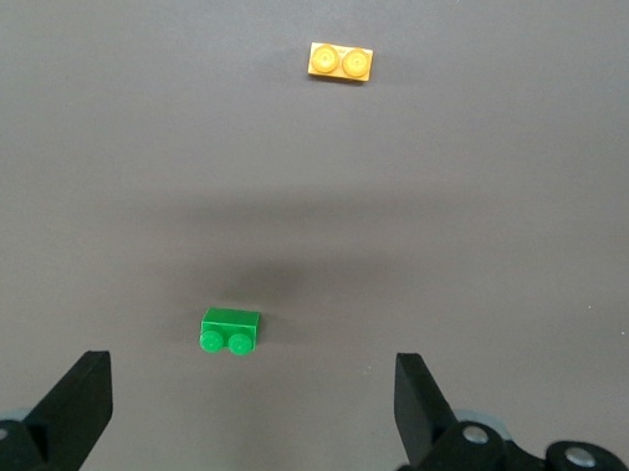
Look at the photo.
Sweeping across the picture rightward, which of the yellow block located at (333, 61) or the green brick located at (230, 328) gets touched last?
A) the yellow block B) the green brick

A) the yellow block

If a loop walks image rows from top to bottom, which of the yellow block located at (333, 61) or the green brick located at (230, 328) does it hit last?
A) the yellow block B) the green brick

B) the green brick

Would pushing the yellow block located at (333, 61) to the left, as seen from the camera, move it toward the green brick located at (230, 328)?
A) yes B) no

A) yes

